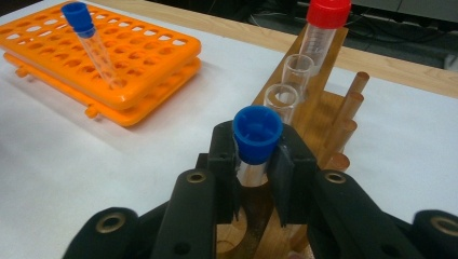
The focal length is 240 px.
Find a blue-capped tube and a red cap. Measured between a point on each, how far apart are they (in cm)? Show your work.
Blue-capped tube: at (75, 11), depth ≈ 15.5 cm
Red cap: at (328, 12), depth ≈ 12.0 cm
Gap across the image ≈ 15.5 cm
Depth gap = 15.5 - 12.0 = 3.5 cm
Total distance = √(gap across the image² + depth gap²) = √(15.5² + 3.5²) = 15.9 cm
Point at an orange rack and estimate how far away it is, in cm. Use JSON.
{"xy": [153, 53], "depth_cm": 24.6}
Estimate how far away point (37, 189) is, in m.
0.197
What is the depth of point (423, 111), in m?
0.251
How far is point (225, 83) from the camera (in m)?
0.288
